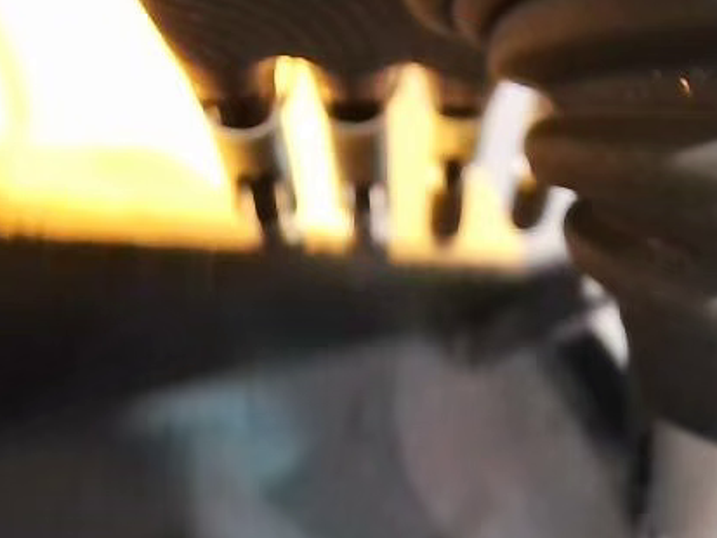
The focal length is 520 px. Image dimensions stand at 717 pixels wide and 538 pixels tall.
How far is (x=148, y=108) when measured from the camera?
0.14m

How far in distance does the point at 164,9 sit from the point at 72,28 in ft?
0.19

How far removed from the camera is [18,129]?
125mm

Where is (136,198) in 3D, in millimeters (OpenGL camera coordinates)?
(-50, 15, -123)

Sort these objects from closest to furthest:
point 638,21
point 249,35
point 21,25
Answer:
1. point 638,21
2. point 249,35
3. point 21,25

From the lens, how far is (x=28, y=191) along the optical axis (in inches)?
4.76

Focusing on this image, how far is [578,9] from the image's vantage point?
2.18 inches

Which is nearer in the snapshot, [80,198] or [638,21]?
[638,21]

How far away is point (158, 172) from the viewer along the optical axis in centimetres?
12.8

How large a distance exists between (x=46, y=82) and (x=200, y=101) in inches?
1.42

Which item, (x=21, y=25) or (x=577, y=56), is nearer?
(x=577, y=56)

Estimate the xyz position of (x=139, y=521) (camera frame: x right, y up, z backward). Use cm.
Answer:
(-4.2, -4.9, -9.9)

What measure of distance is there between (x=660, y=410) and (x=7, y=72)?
0.14 metres

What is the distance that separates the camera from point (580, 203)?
2.86 inches

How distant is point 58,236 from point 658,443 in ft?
0.38

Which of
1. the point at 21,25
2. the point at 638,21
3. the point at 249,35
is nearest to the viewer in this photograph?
the point at 638,21

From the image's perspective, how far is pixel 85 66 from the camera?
0.13 metres

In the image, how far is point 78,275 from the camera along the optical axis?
107 mm

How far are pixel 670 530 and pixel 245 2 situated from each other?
0.10 meters

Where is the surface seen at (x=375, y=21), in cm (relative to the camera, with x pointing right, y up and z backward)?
(0.3, 3.7, -8.6)

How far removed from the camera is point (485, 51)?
3.14 inches

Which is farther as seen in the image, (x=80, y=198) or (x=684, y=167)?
(x=80, y=198)

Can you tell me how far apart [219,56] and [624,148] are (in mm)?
69
